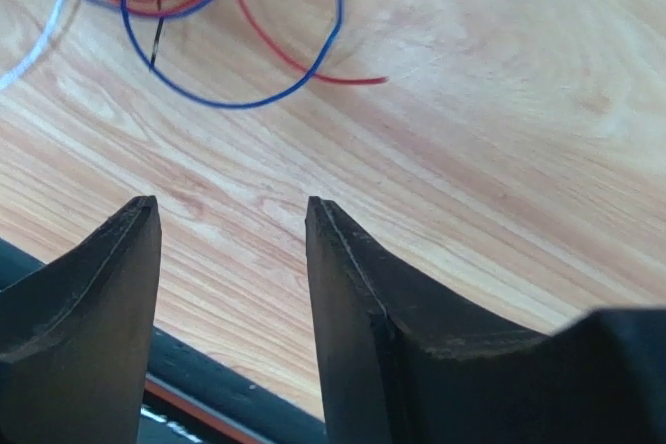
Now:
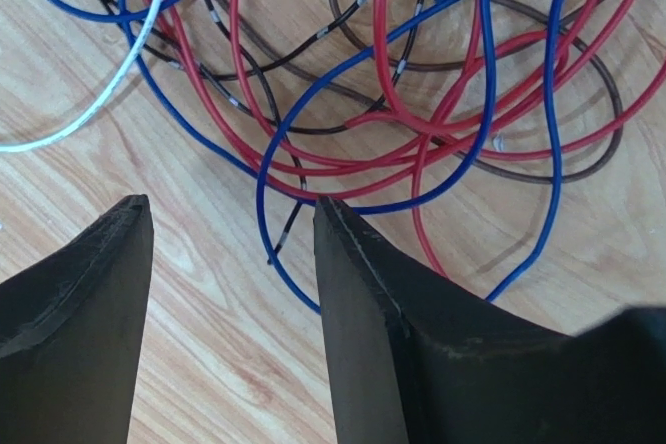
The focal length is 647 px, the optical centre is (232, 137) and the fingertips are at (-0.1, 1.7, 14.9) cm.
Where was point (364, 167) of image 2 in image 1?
out of view
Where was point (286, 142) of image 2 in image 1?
out of view
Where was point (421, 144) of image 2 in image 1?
out of view
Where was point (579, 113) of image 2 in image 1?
out of view
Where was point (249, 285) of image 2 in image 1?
[157, 115]
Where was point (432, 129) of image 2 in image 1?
out of view
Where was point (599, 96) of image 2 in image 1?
out of view
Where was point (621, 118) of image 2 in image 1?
out of view
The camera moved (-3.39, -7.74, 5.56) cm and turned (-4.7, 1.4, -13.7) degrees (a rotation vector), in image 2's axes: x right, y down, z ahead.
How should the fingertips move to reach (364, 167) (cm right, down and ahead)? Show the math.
Match in image 1: out of view, so can't triangulate
Depth ≈ 15.6 cm
Right of the camera = (x - centre x) · depth / focal length = (364 - 232) · 15.6 / 647 = 3.2 cm
Down from the camera = (y - centre y) · depth / focal length = (167 - 137) · 15.6 / 647 = 0.7 cm
From the fingertips = (right, down, depth) - fingertips = (3.2, 0.7, 15.6) - (-0.1, 1.7, 14.9) = (3.3, -1.0, 0.7) cm
Between the fingers? maybe
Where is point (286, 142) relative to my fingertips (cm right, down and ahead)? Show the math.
Match in image 1: out of view, so can't triangulate
Depth ≈ 15.8 cm
Right of the camera = (x - centre x) · depth / focal length = (286 - 232) · 15.8 / 647 = 1.3 cm
Down from the camera = (y - centre y) · depth / focal length = (142 - 137) · 15.8 / 647 = 0.1 cm
From the fingertips = (right, down, depth) - fingertips = (1.3, 0.1, 15.8) - (-0.1, 1.7, 14.9) = (1.4, -1.6, 0.9) cm
Between the fingers? no
